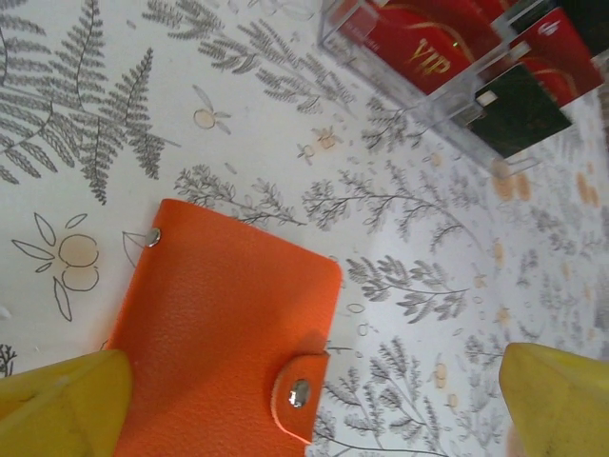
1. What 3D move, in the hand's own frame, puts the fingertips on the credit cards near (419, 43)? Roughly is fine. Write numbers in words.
right six centimetres / up eight centimetres / forward sixteen centimetres
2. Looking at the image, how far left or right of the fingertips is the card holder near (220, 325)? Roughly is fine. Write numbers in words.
left three centimetres
